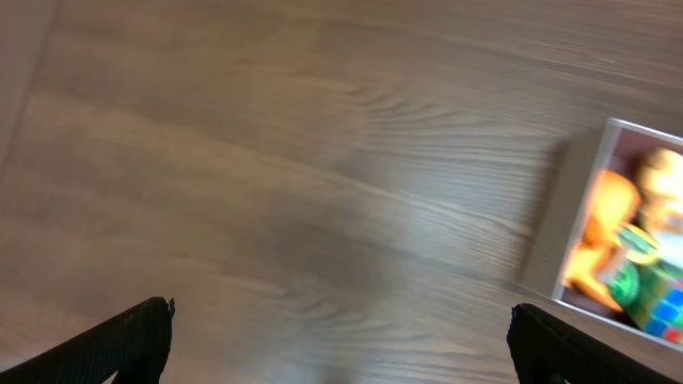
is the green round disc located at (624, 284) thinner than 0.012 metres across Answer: No
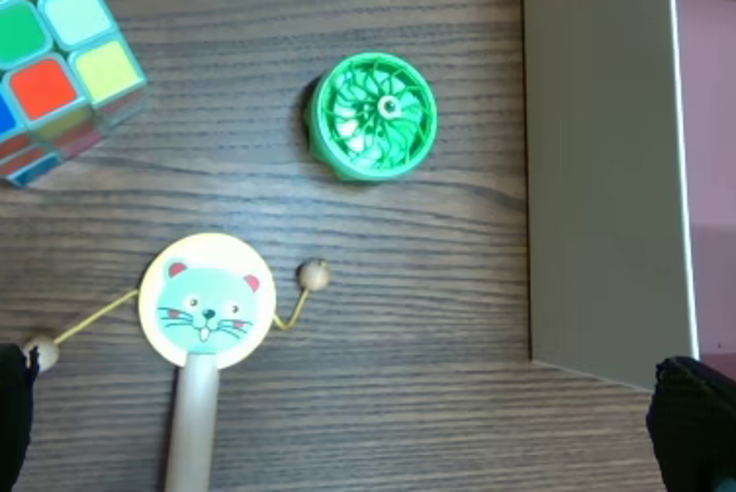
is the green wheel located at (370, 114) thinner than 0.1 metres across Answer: Yes
